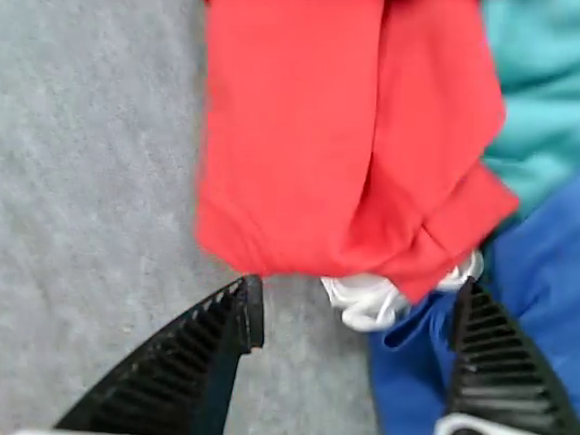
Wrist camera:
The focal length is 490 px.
Is the distance from the camera to pixel [464, 328] smaller than the distance from the camera to pixel [23, 126]?
yes
Is the distance from the camera to pixel [319, 415] smaller than the distance from the camera to pixel [228, 57]?
no
Is the distance from the camera to pixel [333, 316] smaller than the distance from the camera to the red shirt @ [337, 118]?
no
Is the distance from the camera to pixel [330, 132] smaller than the distance from the camera to pixel [47, 358]?
yes
How far is it from the red shirt @ [337, 118] over to pixel [464, 328]?
11.3 centimetres
Quick check: how far is pixel [228, 57] from pixel [23, 126]?
9.9 centimetres
